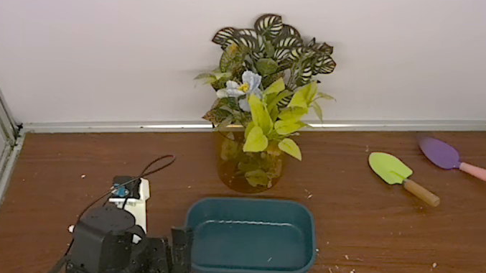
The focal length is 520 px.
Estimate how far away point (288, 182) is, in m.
1.149
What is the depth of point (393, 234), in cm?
105.5
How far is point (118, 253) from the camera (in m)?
0.592
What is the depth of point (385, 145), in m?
1.208
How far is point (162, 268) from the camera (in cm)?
70.3
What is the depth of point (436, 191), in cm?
110.8
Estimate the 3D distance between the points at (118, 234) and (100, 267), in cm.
4.1
